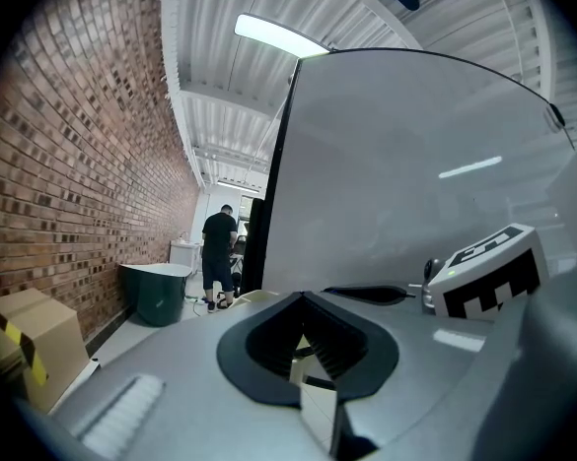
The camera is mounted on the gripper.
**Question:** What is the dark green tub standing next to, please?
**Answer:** The brick wall.

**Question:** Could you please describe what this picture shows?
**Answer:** A wide-angle view from a gripper over a pale grey surface shows a large grey panel, a black-and-white marker block, a brick wall and someone in dark clothes standing in the background.

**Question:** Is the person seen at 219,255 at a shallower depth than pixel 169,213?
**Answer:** Yes

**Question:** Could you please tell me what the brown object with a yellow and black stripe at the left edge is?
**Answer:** It looks like a cardboard box.

